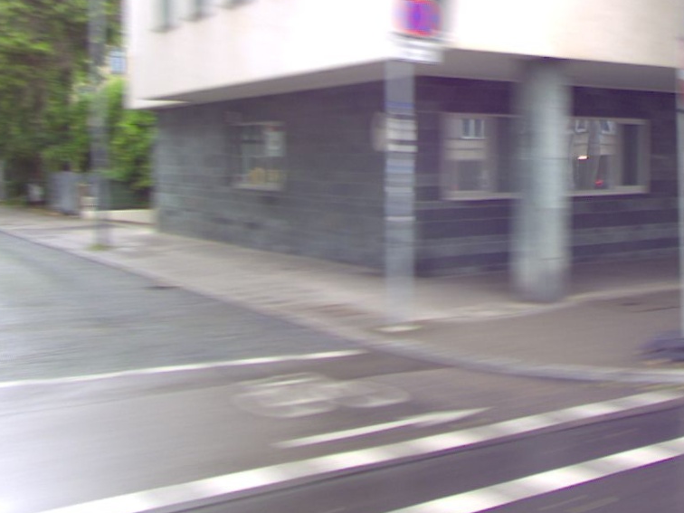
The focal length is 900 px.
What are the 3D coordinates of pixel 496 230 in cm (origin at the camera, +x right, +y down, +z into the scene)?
(245, -39, 1404)

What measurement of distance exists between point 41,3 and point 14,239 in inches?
581

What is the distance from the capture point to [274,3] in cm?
1357

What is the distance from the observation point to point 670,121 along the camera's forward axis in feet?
51.7

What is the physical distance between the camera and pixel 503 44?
33.0 ft

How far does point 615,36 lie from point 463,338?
4635mm

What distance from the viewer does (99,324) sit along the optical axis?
33.6ft

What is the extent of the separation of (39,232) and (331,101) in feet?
39.2

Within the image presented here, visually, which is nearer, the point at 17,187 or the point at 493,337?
the point at 493,337

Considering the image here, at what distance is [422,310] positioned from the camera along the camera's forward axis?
1052 cm

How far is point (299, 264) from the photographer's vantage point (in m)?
15.0

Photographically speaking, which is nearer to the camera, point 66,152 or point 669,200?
point 669,200

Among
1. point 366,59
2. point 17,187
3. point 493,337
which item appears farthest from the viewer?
point 17,187

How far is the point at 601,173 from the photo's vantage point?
15543mm

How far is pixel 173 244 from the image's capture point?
64.7 ft

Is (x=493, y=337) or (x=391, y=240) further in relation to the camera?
(x=391, y=240)

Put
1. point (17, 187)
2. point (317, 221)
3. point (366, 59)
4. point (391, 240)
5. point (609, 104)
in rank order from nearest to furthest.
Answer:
point (366, 59), point (391, 240), point (609, 104), point (317, 221), point (17, 187)

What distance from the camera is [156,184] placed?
2400 centimetres

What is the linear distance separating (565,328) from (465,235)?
4677 millimetres

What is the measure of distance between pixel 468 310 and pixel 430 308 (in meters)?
0.47

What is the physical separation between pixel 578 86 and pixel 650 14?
342 cm

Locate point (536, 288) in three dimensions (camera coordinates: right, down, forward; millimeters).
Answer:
(2422, 385, 10951)

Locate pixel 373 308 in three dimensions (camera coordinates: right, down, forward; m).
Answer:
(0.39, 0.59, 10.69)
